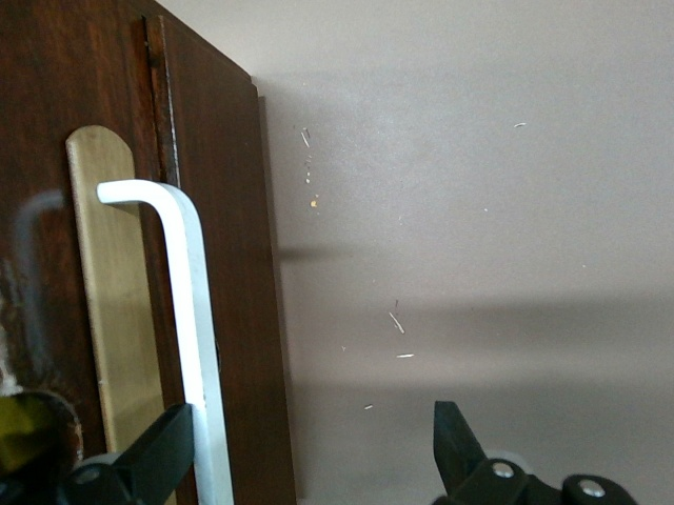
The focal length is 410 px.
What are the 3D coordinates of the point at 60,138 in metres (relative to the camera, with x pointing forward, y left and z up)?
(0.132, 0.091, 0.039)

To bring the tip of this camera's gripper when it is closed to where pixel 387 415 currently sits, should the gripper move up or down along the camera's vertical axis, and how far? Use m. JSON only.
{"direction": "down", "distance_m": 0.050}

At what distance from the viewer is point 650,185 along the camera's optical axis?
9.39 inches

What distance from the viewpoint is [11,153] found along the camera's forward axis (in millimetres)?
116

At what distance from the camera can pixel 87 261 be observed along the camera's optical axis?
136 mm

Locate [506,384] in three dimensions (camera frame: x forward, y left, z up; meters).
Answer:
(0.269, -0.110, -0.085)

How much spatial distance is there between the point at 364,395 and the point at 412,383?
35 millimetres

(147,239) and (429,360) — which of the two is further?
(429,360)

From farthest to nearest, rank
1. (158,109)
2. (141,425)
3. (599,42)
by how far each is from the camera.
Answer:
1. (599,42)
2. (158,109)
3. (141,425)

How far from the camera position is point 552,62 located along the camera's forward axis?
0.798 ft

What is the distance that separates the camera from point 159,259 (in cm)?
16.9

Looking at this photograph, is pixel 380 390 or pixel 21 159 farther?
pixel 380 390

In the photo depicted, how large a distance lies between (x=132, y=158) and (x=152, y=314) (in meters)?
0.06

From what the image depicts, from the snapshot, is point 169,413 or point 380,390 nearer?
point 169,413

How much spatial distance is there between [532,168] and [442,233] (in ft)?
0.22

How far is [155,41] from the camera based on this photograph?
18.0 cm

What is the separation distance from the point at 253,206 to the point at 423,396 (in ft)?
0.57

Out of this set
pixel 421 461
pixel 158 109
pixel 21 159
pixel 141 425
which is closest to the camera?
pixel 21 159

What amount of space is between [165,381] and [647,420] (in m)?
0.28

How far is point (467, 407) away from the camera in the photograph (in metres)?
0.28

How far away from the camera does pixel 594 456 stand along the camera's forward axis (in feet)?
0.86

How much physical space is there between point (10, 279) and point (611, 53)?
1.002 feet

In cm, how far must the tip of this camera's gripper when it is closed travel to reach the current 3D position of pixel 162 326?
7.1

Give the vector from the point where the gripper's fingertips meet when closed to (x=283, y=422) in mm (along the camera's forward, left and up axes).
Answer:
(129, 30, -57)

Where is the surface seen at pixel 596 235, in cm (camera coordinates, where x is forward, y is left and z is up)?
(24.8, -15.7, 1.3)

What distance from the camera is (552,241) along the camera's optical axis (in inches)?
9.99

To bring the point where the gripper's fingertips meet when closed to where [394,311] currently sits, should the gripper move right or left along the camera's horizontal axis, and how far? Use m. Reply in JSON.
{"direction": "right", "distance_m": 0.047}
